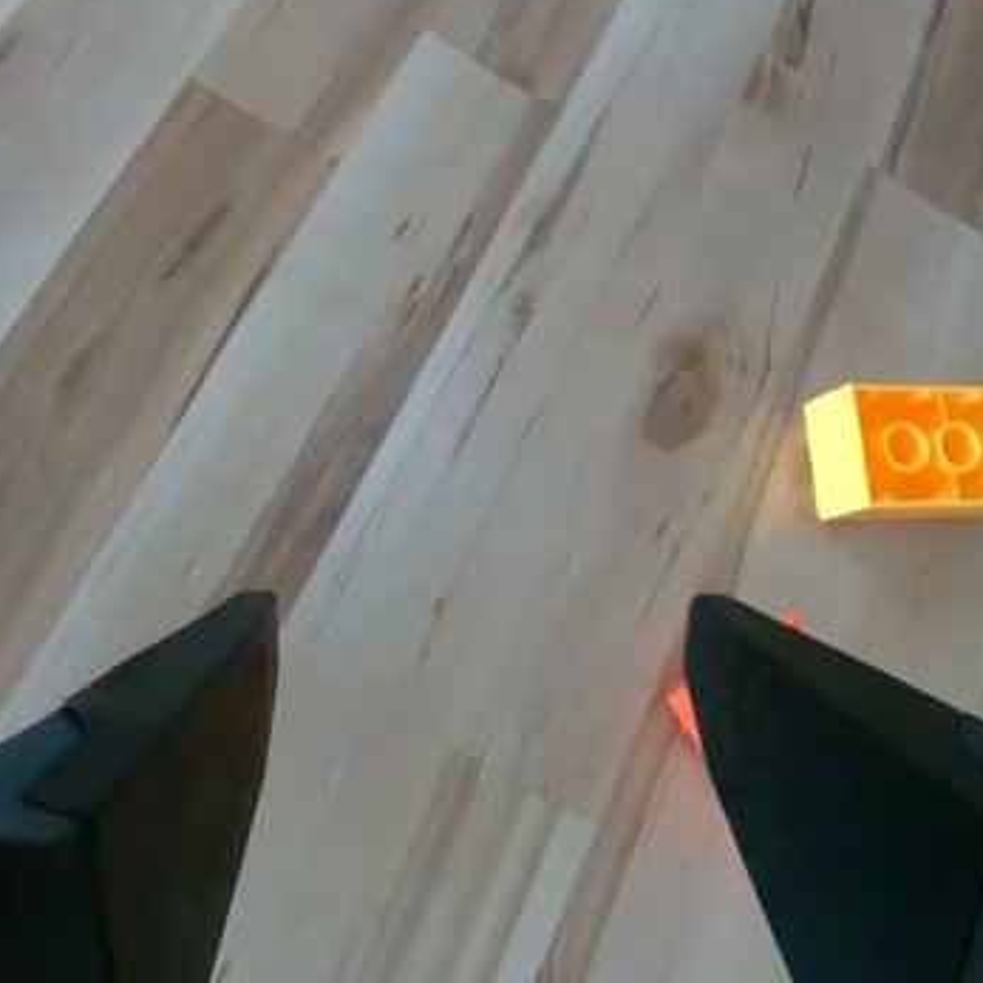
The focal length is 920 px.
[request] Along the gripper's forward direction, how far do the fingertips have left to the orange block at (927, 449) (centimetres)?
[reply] 12.4 centimetres.
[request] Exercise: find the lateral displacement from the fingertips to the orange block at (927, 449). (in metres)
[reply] Right 0.119 metres.
